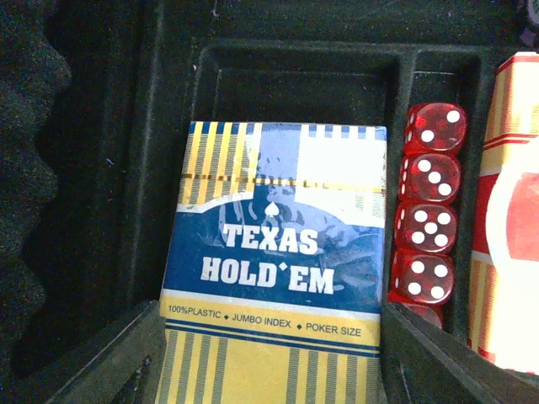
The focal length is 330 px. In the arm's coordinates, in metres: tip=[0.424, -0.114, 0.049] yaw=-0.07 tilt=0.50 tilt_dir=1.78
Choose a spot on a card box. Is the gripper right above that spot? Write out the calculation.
Card box: pixel (278, 270)
Spot straight below the gripper: (271, 323)
Offset right in the picture ≈ 0.003 m
Offset up in the picture ≈ 0.016 m
Picture right, in the arm's axes = (cos(yaw), sin(yaw)) = (cos(-0.07), sin(-0.07)) = (0.998, -0.070)
Picture up, in the arm's axes = (-sin(yaw), cos(yaw)) = (0.070, 0.998)
Move = offset right · picture right + offset up · picture up = 0.003 · (0.998, -0.070) + 0.016 · (0.070, 0.998) = (0.004, 0.016) m
Goal = tip + move = (0.424, -0.114) + (0.004, 0.016) = (0.428, -0.098) m
Length of the move = √(0.004² + 0.016²) = 0.016 m
Lined up (within 0.02 m)? 0.016 < 0.02, so yes
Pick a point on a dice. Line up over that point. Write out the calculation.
Dice: pixel (429, 227)
Spot straight below the gripper: (271, 323)
Offset right in the picture ≈ 0.048 m
Offset up in the picture ≈ 0.027 m
Picture right, in the arm's axes = (cos(yaw), sin(yaw)) = (cos(-0.07), sin(-0.07)) = (0.998, -0.070)
Picture up, in the arm's axes = (-sin(yaw), cos(yaw)) = (0.070, 0.998)
Move = offset right · picture right + offset up · picture up = 0.048 · (0.998, -0.070) + 0.027 · (0.070, 0.998) = (0.050, 0.024) m
Goal = tip + move = (0.424, -0.114) + (0.050, 0.024) = (0.474, -0.090) m
Length of the move = √(0.050² + 0.024²) = 0.055 m
Already lined up (within 0.02 m)? 0.055 ≥ 0.02, so no
